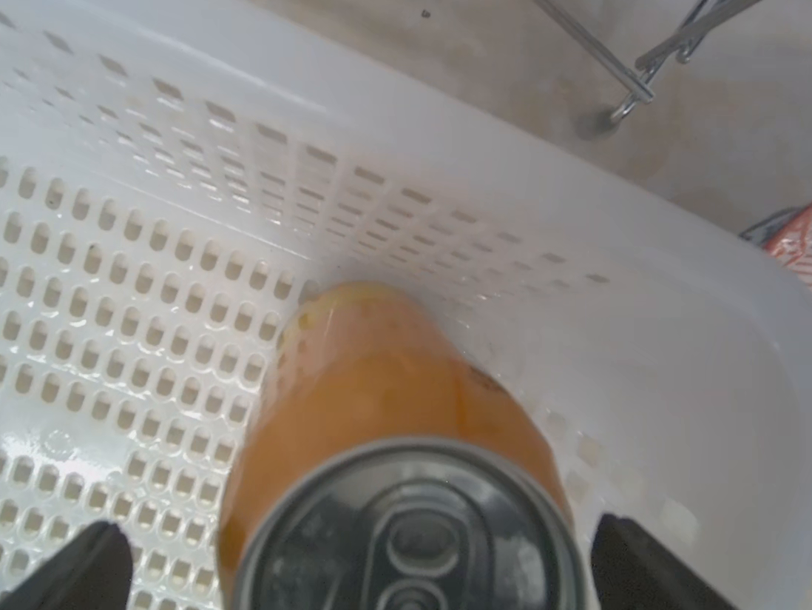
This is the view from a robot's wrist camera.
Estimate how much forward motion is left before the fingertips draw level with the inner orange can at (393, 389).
0.007 m
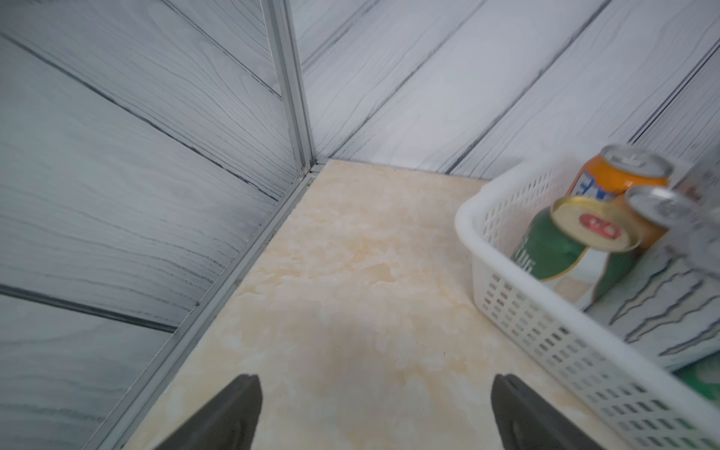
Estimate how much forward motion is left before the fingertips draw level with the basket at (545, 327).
0.074 m
